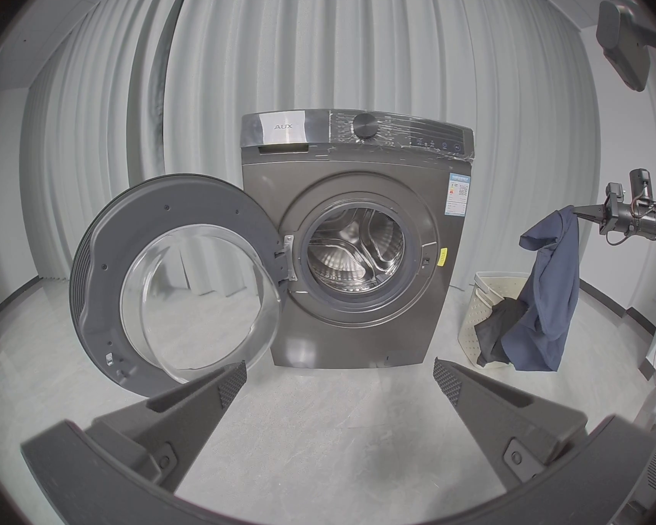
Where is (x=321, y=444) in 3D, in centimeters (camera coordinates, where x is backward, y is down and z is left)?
(-45.4, 53.1, 2.4)

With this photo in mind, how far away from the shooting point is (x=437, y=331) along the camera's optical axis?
88.4cm

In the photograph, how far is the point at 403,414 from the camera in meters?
0.528

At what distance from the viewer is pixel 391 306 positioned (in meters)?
0.587

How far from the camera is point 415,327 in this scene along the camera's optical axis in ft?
2.020

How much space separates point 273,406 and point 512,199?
166.7 centimetres

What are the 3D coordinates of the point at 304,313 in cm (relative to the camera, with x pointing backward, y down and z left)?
(-59.7, 15.6, 7.2)

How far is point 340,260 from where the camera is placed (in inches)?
33.30

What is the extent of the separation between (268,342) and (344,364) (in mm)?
421

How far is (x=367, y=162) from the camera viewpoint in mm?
426

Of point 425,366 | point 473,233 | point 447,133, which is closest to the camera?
point 447,133

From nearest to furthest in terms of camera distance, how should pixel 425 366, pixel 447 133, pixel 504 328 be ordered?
pixel 447 133
pixel 504 328
pixel 425 366

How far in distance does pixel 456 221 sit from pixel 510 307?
355 millimetres

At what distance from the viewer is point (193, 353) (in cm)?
74.2

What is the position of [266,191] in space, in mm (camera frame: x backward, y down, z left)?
(-462, -175, 152)

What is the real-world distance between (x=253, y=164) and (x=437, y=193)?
0.459 metres

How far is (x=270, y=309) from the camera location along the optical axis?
0.406 metres

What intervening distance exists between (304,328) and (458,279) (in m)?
1.145

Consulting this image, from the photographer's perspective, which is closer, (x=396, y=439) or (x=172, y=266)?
(x=396, y=439)

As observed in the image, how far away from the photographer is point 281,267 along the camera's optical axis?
1.584 ft

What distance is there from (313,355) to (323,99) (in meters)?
1.115

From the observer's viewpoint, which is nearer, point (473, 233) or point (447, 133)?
point (447, 133)

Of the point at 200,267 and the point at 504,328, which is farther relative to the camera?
the point at 200,267
